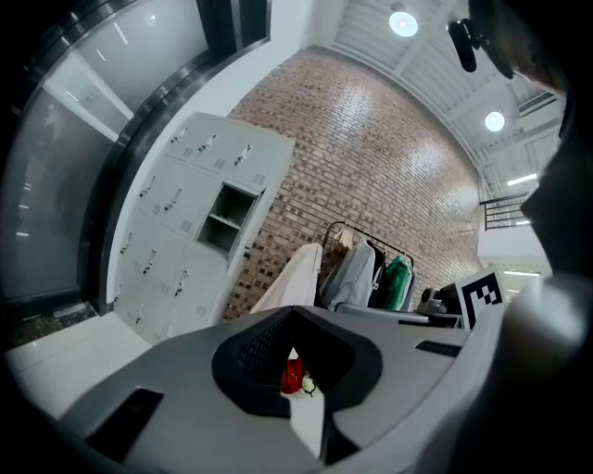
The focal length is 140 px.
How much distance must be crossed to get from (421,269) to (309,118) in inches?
98.13

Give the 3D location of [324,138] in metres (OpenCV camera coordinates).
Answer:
(0.337, -1.117, 1.410)

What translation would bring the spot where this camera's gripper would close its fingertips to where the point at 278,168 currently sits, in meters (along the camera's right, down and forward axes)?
(-0.119, -0.487, 0.739)

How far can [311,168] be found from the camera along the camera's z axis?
134.7 centimetres

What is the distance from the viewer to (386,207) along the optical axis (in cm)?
147.8

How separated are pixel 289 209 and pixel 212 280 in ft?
2.817

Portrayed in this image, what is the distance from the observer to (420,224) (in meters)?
1.582

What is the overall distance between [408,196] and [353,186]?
3.008ft

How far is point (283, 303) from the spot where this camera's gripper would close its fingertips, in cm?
82.1

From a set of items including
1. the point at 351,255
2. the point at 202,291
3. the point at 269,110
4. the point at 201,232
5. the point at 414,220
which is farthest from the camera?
the point at 414,220

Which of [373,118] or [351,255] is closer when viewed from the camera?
[351,255]

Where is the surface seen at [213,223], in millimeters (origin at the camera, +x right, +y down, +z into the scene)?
(-601, -83, 939)

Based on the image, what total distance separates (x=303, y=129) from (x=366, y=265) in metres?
1.561

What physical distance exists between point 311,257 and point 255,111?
178.3 cm

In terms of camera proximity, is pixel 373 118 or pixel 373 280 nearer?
pixel 373 280

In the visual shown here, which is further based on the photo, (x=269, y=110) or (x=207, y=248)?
(x=269, y=110)

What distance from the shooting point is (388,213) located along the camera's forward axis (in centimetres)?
147.8

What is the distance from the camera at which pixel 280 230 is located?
125.5 centimetres

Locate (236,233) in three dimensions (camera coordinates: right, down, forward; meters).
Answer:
(-0.502, -0.010, 1.140)

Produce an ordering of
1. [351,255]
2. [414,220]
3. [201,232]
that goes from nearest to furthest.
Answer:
[201,232]
[351,255]
[414,220]

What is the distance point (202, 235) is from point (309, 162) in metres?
1.198

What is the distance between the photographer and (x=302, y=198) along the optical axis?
1307mm

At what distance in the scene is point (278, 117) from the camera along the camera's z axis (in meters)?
1.352

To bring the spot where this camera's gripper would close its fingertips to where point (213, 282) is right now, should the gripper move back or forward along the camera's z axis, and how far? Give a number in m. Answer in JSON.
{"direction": "forward", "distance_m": 0.633}

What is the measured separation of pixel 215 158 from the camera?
2.590ft

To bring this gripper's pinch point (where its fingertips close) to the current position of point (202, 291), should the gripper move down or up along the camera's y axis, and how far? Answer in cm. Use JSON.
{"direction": "down", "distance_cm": 29.1}

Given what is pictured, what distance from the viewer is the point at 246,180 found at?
812 millimetres
